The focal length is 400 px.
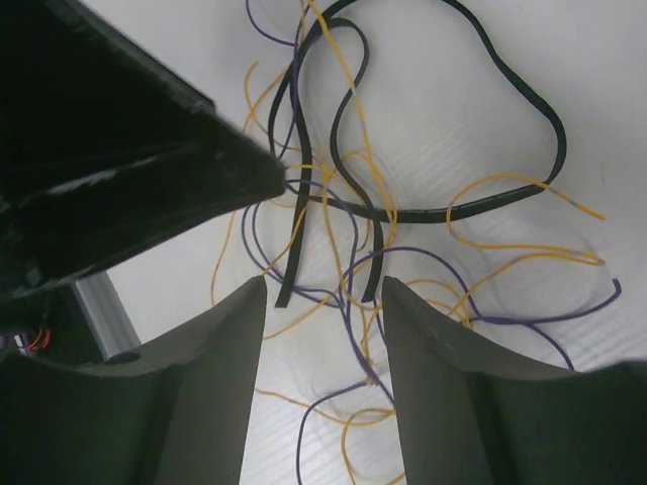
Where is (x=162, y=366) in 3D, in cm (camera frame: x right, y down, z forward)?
(-3.0, 2.2, 7.1)

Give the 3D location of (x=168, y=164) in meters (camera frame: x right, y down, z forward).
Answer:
(-0.044, -0.023, 0.110)

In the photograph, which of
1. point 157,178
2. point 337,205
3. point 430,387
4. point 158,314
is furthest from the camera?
point 158,314

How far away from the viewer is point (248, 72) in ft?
0.859

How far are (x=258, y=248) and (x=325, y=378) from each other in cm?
9.2

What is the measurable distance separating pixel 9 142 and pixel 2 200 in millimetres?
14

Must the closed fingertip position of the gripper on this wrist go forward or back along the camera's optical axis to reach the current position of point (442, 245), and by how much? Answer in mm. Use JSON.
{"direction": "forward", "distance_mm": 56}

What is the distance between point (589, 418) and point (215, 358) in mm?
71

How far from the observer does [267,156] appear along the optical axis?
12.8cm

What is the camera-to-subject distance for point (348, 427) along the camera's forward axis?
0.762 ft

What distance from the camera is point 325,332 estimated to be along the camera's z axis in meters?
0.238

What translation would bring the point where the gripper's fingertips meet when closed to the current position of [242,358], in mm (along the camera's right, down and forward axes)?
(-22, 14, -36)

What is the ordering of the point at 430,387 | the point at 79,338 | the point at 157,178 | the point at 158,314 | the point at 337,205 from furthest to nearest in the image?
the point at 79,338 > the point at 158,314 > the point at 337,205 > the point at 157,178 > the point at 430,387

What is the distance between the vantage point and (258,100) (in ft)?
0.847

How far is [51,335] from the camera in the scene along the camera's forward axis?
35.9cm

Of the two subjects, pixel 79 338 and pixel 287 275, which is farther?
pixel 79 338

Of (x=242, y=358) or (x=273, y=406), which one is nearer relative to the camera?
(x=242, y=358)

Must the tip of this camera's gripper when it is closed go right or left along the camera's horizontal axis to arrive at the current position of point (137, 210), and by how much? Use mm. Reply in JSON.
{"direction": "left", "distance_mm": 51}

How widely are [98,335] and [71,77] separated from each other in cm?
30.3

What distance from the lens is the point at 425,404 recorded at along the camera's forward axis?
8.9 centimetres

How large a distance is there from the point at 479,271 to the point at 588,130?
79 millimetres

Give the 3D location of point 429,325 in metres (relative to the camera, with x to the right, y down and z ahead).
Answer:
(0.026, 0.020, 0.098)

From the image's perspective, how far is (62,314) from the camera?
35.1 cm

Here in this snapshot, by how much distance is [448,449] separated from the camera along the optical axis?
7.3 cm

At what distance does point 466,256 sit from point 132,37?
0.308m

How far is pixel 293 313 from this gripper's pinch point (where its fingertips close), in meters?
0.104

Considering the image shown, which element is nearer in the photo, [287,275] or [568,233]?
[568,233]
